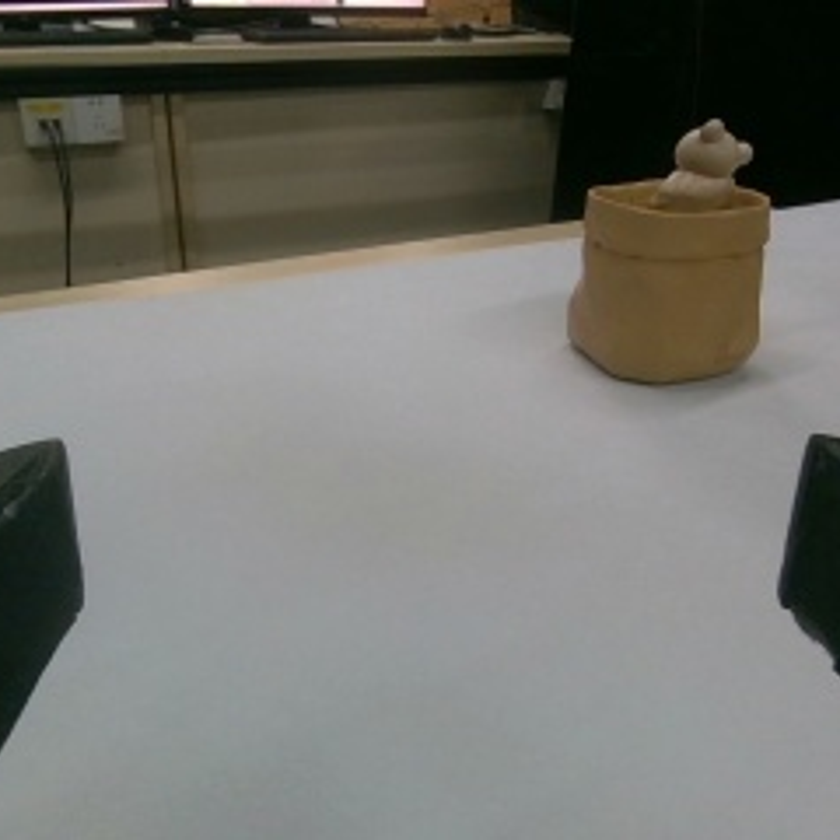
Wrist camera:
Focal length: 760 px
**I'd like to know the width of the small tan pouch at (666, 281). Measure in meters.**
0.075

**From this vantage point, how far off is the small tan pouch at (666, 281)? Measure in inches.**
12.5

